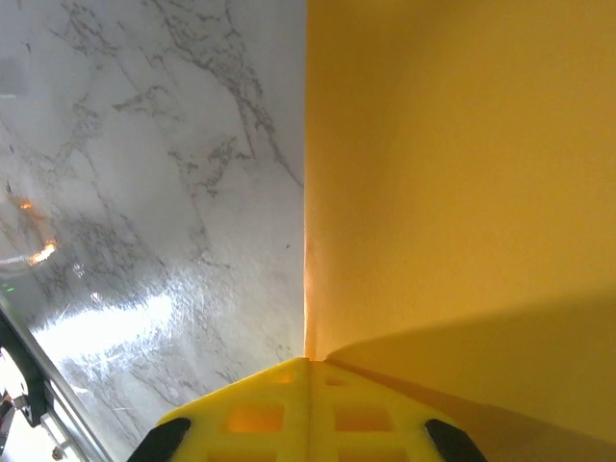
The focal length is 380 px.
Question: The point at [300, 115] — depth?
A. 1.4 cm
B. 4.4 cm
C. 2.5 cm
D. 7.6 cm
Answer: D. 7.6 cm

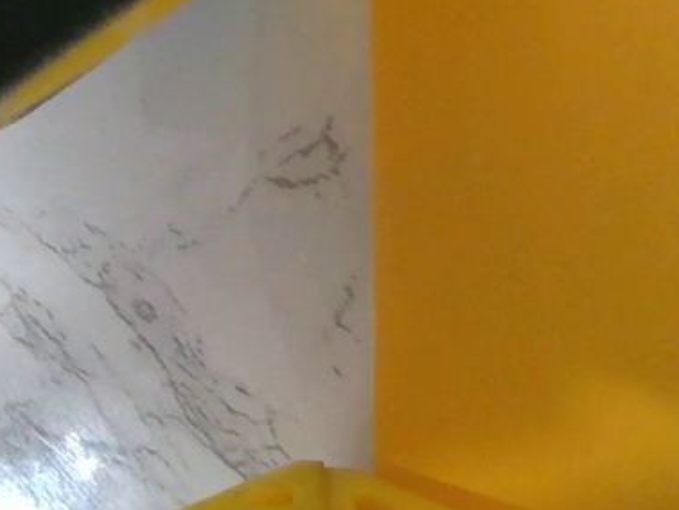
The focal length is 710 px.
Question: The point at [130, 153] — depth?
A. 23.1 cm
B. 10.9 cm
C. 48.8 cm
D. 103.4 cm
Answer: B. 10.9 cm

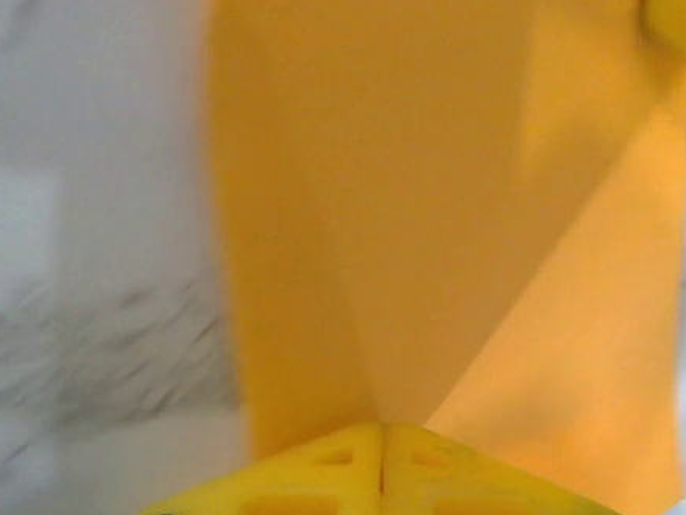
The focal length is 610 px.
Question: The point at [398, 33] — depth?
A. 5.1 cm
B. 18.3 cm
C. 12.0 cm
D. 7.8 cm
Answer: D. 7.8 cm

